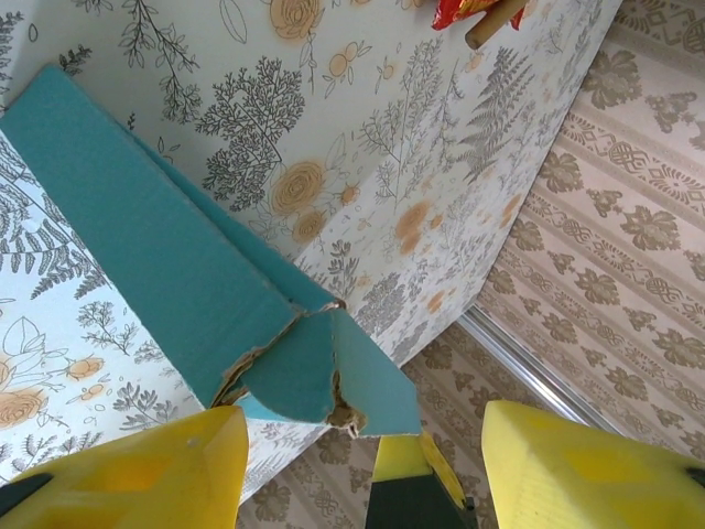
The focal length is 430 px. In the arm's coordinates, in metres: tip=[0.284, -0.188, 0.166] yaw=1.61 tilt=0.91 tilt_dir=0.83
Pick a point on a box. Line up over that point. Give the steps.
Box: pixel (310, 374)
Going straight down, the gripper lands at: (329, 383)
Error right in the image ≈ -0.002 m
Error up in the image ≈ 0.003 m
Image right, in the arm's axes = (cos(yaw), sin(yaw)) = (cos(1.61), sin(1.61)) = (-0.039, 0.999)
Image up, in the arm's axes = (-sin(yaw), cos(yaw)) = (-0.999, -0.039)
Move = error right × image right + error up × image up = -0.002 × (-0.039, 0.999) + 0.003 × (-0.999, -0.039) = (-0.003, -0.002) m
Goal = tip + move = (0.284, -0.188) + (-0.003, -0.002) = (0.281, -0.190) m
Distance to move = √((-0.003)² + (-0.002)²) = 0.004 m
Lined up to begin with (within 0.02 m)? 0.004 < 0.02, so yes
